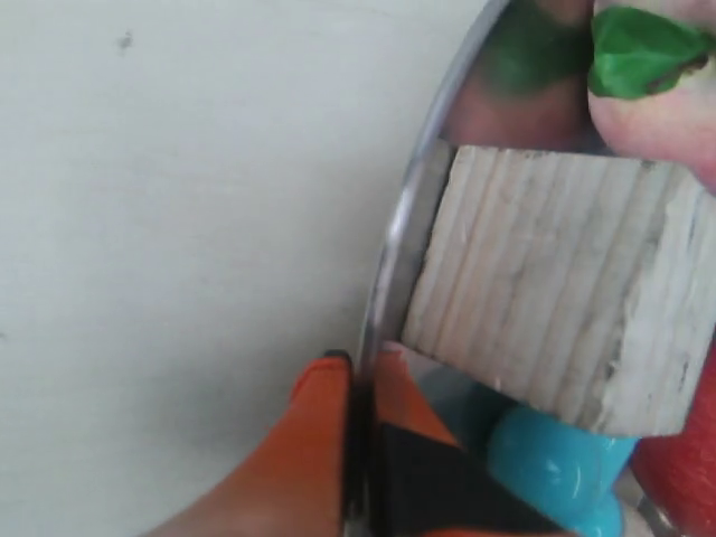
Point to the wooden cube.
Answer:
(558, 280)

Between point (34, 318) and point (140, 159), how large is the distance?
0.187ft

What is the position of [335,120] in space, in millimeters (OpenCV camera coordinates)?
(-8, -47, 209)

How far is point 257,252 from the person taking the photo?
0.637 ft

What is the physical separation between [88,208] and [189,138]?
3.9 cm

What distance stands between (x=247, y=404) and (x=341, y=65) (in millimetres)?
129

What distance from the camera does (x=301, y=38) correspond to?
20.1 centimetres

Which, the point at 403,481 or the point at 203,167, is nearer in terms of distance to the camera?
the point at 403,481

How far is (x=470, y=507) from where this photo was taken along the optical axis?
0.065 metres

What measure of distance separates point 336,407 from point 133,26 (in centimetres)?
14.6

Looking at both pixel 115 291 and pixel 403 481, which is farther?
pixel 115 291

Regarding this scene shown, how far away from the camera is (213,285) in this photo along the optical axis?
18.6 centimetres

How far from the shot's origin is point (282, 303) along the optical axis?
0.656 ft

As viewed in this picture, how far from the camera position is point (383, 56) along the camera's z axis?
220 millimetres

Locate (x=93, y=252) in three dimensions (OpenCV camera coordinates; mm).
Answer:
(-81, 3, 170)

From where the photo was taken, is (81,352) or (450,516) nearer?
(450,516)

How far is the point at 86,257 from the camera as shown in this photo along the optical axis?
169 mm

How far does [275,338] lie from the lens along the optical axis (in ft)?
0.654
